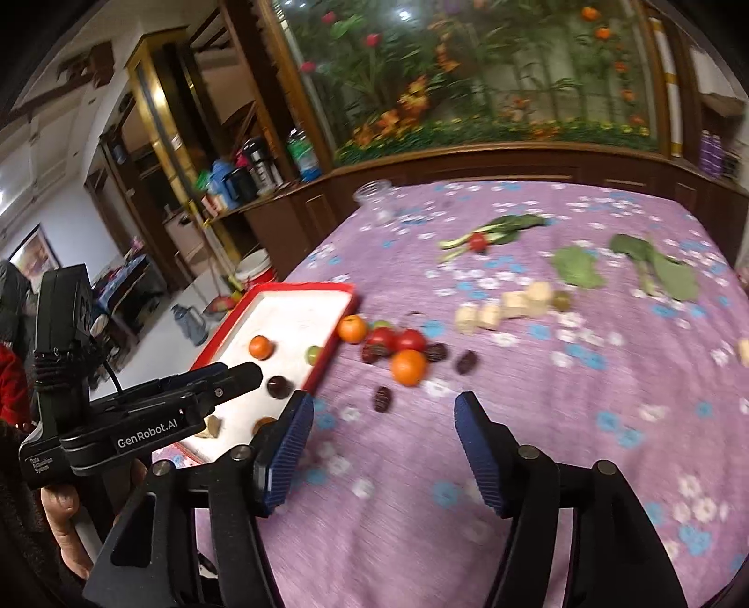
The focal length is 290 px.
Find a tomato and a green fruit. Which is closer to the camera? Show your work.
Tomato: pixel (412, 338), depth ~ 30.2 cm
Green fruit: pixel (313, 351), depth ~ 33.8 cm
Comparison: 30.2 < 33.8
Closer to the camera: tomato
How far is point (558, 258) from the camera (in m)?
0.353
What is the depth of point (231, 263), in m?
2.039
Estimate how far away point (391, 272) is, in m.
0.451
